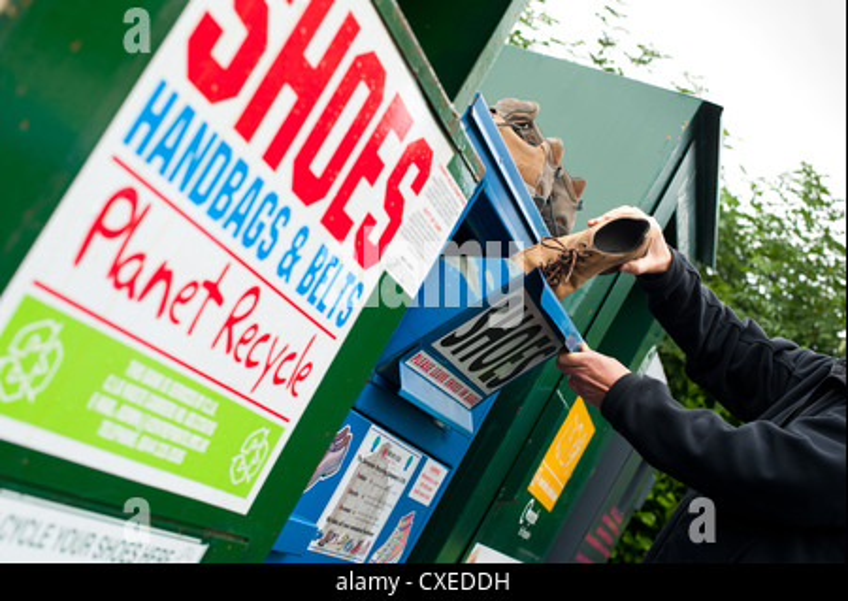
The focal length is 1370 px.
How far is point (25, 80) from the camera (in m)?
1.613
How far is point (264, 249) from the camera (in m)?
1.906
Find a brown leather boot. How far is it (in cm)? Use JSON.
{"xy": [587, 253], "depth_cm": 249.5}
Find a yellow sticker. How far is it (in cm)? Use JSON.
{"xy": [562, 456], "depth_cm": 348.3}
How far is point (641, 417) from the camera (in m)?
2.448
